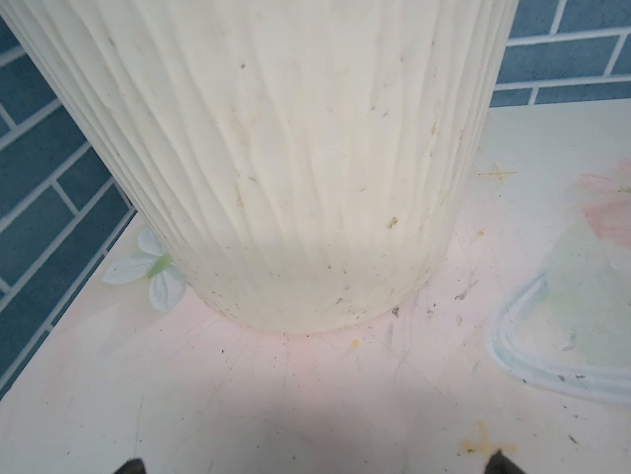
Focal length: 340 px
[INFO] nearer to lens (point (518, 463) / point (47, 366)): Point (518, 463)
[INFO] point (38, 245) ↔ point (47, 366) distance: 12.1 cm
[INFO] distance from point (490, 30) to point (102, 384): 26.8 cm
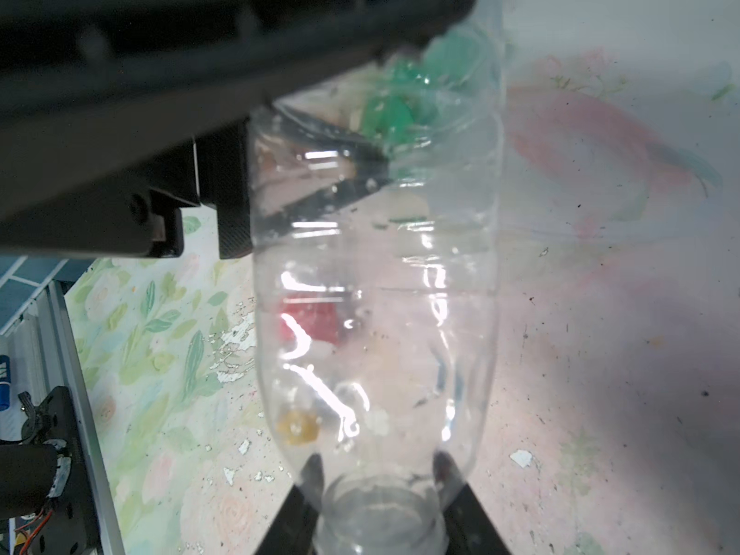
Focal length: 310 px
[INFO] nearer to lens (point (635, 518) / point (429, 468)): Point (429, 468)
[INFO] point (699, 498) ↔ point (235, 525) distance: 30.8 cm
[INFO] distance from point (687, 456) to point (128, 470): 45.3 cm
